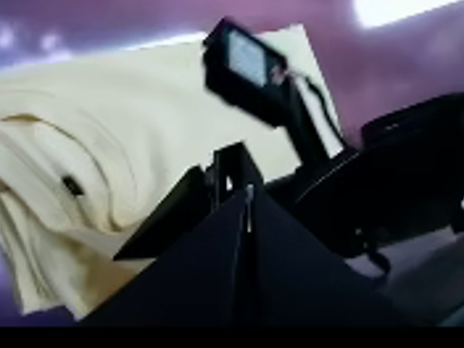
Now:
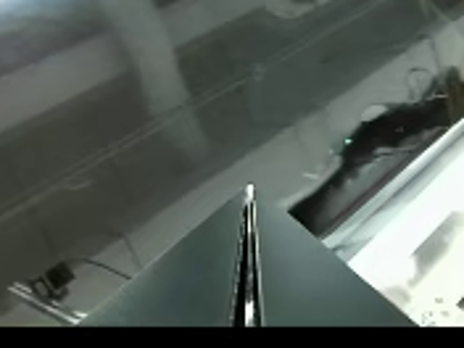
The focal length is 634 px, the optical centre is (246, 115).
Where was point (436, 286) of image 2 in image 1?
out of view
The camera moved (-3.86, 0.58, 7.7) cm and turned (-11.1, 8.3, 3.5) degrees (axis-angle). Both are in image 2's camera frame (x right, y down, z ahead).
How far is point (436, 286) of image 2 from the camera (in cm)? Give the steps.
In image 1: out of view, so can't triangulate
Estimated depth ~ 66.2 cm
